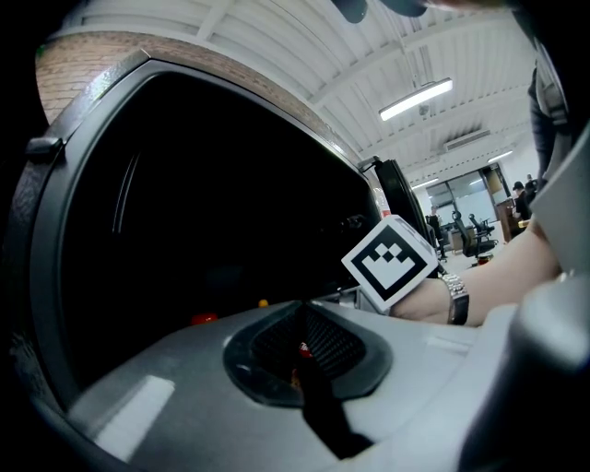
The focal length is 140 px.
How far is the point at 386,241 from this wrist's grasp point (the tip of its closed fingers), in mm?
89

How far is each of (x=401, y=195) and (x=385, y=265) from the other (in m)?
0.172

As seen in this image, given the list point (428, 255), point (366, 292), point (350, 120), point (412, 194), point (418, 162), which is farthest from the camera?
point (418, 162)

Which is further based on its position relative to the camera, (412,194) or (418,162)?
(418,162)

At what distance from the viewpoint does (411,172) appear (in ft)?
10.331

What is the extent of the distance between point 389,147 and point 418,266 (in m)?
3.328

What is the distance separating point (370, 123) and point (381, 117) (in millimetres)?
635

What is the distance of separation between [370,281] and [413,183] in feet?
15.811

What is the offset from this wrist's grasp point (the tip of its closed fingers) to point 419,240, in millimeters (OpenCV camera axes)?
(109, -47, 0)

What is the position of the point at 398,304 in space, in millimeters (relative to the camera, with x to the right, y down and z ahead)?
(103, 73, 116)

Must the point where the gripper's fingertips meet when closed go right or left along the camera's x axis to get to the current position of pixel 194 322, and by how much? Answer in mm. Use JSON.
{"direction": "left", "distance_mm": 114}

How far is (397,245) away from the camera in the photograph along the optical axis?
0.114 meters

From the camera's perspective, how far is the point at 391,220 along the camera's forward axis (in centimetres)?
12.0

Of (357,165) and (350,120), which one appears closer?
(357,165)

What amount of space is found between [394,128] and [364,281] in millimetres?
3272

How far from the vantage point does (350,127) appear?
1.996 metres

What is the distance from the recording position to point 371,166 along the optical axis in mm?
249

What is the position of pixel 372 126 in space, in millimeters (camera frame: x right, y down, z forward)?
(1331, -1904, 1970)

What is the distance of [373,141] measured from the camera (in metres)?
2.346

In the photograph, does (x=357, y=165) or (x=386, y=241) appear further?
(x=357, y=165)

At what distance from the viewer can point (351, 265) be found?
0.136 meters

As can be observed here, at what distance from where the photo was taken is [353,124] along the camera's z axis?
193.6 cm

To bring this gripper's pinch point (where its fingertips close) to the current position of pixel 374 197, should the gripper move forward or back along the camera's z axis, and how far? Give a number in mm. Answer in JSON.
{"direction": "forward", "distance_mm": 142}

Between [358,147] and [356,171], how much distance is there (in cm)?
307.2

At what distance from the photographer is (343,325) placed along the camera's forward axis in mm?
67

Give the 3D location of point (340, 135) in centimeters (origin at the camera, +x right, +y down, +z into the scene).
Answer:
(60.3, -139.0, 172.1)

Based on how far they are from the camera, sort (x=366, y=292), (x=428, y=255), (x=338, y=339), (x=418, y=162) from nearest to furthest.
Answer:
(x=338, y=339) < (x=428, y=255) < (x=366, y=292) < (x=418, y=162)
